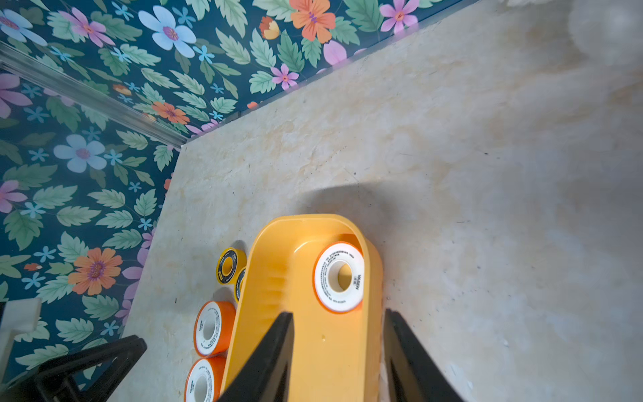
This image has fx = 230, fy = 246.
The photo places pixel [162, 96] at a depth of 549 mm.
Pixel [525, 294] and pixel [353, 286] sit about 145 mm from each other.
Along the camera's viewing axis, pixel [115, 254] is 585 mm out.
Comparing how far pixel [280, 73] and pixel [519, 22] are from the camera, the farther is pixel [280, 73].
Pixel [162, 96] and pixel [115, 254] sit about 399 mm from each other.
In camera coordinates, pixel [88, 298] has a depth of 542 mm.
